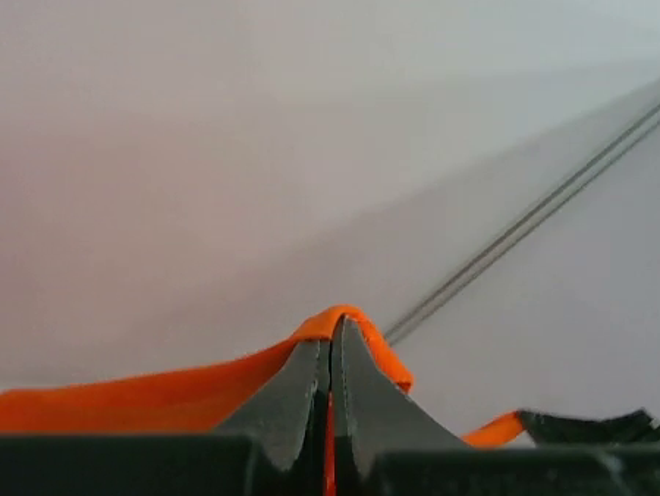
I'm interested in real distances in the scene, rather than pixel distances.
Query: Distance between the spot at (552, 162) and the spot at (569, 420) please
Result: approximately 42.9 centimeters
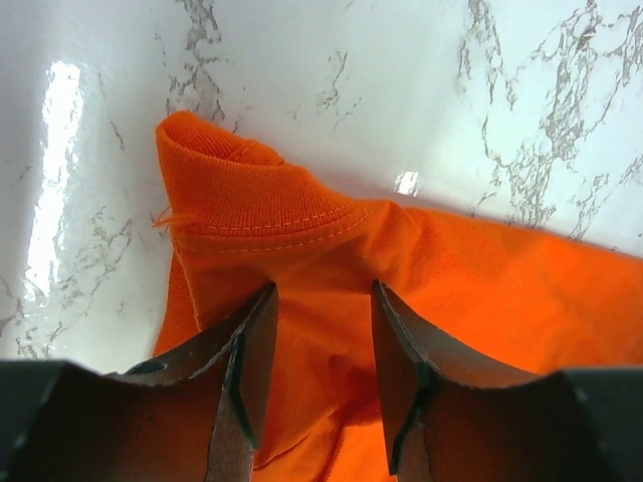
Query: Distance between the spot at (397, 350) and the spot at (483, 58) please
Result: approximately 12.0 centimeters
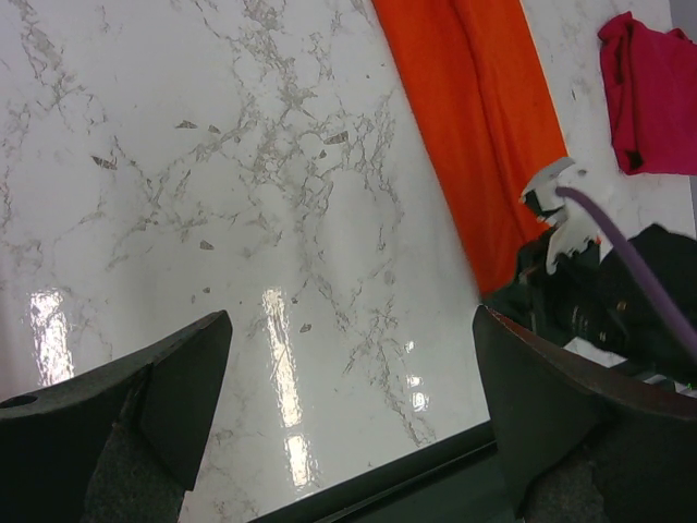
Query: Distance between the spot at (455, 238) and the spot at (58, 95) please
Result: approximately 35.2 centimeters
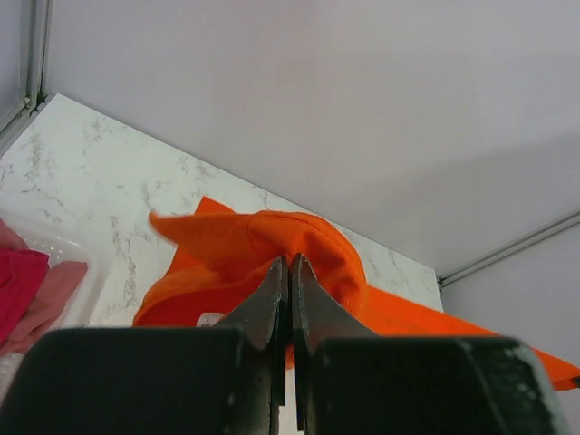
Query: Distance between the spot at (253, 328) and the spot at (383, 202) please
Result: approximately 86.3 centimeters
